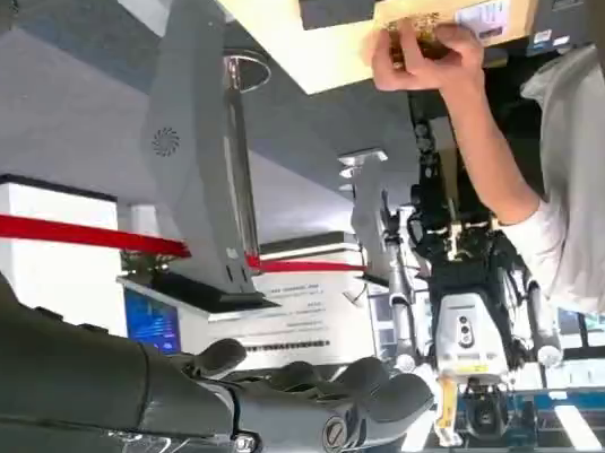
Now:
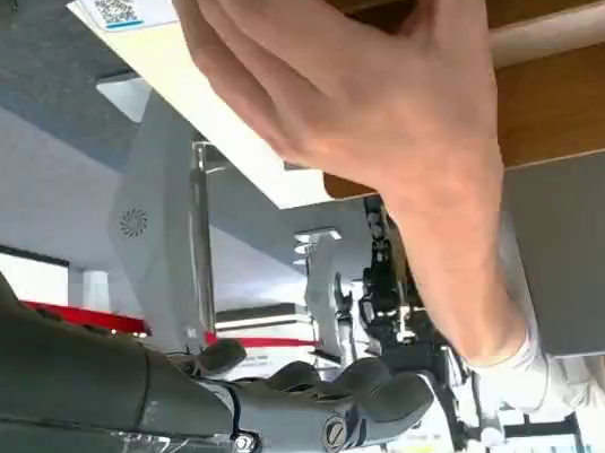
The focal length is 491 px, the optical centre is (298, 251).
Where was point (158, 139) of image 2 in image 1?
[184, 52]
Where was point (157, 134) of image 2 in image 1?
[182, 47]
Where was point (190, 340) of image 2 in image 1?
[231, 260]
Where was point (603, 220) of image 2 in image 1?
out of view
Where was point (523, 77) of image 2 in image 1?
out of view
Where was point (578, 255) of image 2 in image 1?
out of view
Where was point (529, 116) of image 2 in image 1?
out of view
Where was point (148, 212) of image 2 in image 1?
[179, 131]
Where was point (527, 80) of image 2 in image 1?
out of view
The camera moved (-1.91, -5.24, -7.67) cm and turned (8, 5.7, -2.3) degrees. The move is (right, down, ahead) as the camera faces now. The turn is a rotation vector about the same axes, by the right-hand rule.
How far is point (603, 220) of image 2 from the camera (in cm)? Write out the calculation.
Match in image 1: out of view, so can't triangulate
Depth ≈ 40.4 cm
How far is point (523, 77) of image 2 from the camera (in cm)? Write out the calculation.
Match in image 1: out of view, so can't triangulate
Depth ≈ 28.3 cm
